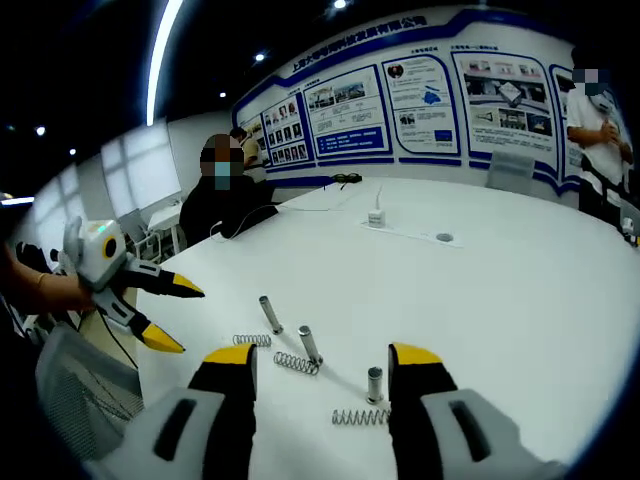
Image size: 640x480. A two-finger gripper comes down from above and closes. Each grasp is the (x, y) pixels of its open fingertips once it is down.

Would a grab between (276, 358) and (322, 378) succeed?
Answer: No

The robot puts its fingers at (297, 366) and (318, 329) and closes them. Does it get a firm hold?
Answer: Yes

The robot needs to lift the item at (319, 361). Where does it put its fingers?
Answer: [[296, 353], [325, 343]]

